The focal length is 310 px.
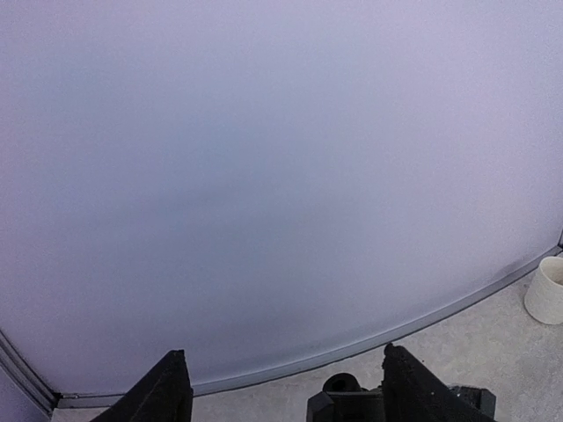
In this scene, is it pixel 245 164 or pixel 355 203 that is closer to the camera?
pixel 245 164

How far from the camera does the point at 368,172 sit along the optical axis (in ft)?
1.176

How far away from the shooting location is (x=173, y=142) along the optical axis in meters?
0.295

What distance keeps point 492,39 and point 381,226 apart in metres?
0.323

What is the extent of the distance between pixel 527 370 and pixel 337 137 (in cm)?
44.4

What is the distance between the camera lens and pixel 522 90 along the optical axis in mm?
368

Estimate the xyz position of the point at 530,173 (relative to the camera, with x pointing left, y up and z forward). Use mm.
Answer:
(-452, 69, 439)

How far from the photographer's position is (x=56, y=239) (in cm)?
29.8

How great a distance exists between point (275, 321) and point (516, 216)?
1.562 ft

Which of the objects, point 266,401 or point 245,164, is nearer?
point 245,164

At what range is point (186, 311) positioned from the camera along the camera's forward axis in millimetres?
374

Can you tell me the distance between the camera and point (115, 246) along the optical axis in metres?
0.320

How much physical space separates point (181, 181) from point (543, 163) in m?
0.618

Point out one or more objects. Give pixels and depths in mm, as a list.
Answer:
- white cup [545, 290]: 375 mm

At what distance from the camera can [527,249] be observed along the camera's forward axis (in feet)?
1.723

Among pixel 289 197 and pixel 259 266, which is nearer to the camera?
pixel 289 197

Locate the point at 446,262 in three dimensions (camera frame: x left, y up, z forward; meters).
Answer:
(-0.269, -0.083, 0.457)

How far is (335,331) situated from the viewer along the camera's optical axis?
45.2cm
